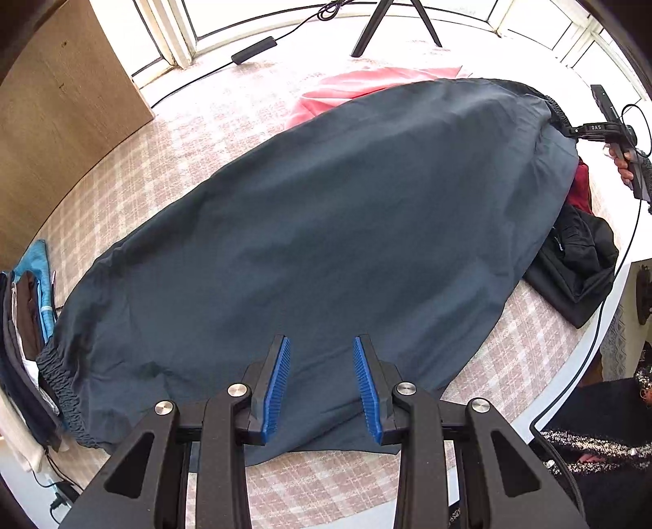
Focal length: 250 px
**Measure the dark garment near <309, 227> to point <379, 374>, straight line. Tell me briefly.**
It comes to 13.8 cm.

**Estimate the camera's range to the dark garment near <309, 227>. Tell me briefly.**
The dark garment near <309, 227> sits about 19.5 cm away.

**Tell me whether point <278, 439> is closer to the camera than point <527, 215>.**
Yes.

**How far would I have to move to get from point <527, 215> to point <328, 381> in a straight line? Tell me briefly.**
It's about 26.6 cm.

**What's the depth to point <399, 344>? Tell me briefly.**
The camera is 18.7 cm from point <399, 344>.

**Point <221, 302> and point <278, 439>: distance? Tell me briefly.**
That's roughly 12.2 cm.

